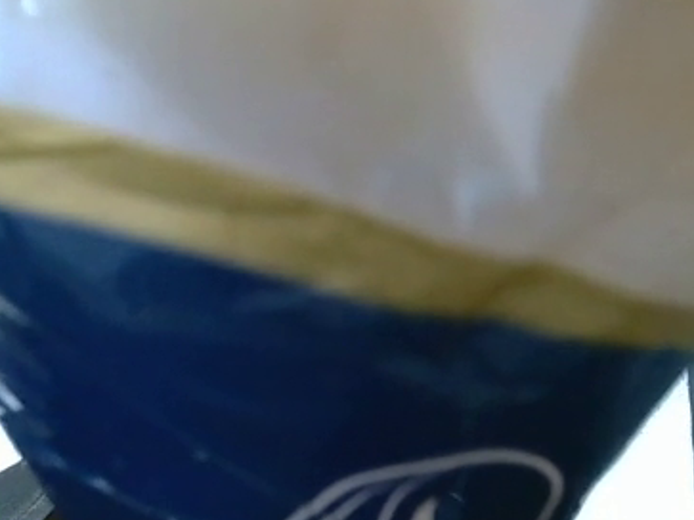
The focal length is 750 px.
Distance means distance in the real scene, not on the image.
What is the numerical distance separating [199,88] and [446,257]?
18 millimetres

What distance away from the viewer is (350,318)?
4.7 cm

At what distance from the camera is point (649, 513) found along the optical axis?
21.3 centimetres

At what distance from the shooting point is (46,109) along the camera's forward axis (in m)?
0.043

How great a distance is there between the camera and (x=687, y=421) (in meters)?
0.221

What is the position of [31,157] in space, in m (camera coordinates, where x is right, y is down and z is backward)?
(-0.018, -0.006, -0.043)

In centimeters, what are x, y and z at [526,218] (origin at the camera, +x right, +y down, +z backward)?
(1.1, -0.3, -4.9)

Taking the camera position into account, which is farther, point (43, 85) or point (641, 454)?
point (641, 454)

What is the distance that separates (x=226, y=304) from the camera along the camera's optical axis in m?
0.045

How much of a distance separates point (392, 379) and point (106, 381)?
0.061 feet

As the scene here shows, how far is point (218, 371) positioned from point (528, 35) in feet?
0.091

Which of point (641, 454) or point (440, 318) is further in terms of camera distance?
point (641, 454)

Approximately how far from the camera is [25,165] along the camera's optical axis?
0.141 ft

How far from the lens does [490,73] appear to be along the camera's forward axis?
0.047m

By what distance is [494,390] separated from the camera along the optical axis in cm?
5.1

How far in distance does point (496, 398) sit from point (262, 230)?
20 millimetres

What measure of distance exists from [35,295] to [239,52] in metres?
0.019

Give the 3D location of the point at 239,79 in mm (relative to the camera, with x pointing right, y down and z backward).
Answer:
(-6, -10, -44)

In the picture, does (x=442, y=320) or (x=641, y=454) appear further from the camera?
(x=641, y=454)

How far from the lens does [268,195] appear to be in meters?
0.045
